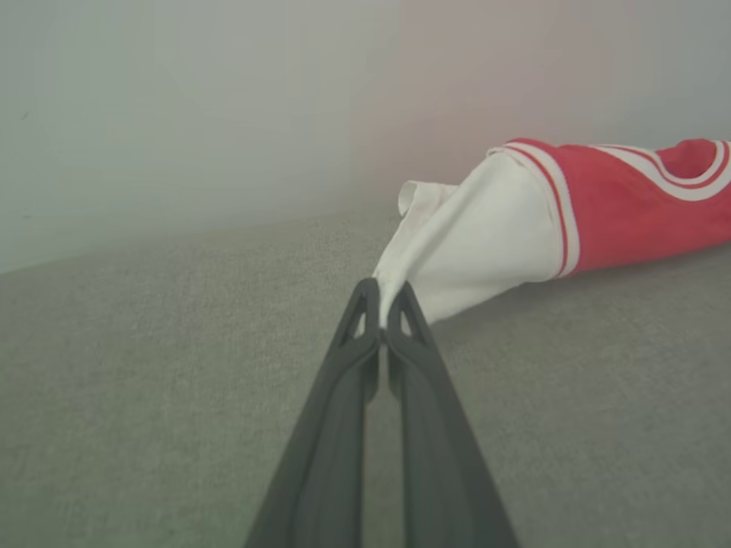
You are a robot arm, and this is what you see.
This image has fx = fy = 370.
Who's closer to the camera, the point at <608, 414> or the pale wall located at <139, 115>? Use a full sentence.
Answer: Between the point at <608, 414> and the pale wall located at <139, 115>, the one closer to the camera is the point at <608, 414>.
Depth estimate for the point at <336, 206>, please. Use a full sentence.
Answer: The distance between the lens and the point at <336, 206> is 49.7 centimeters.
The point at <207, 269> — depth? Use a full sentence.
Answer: Measured from the camera, the point at <207, 269> is 26.5 centimeters away.
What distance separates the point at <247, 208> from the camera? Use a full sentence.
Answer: From the lens, the point at <247, 208> is about 47.8 centimeters away.
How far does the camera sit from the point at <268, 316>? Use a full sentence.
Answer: From where the picture was taken, the point at <268, 316> is about 22.2 centimeters away.
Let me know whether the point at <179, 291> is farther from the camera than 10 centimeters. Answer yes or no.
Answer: Yes
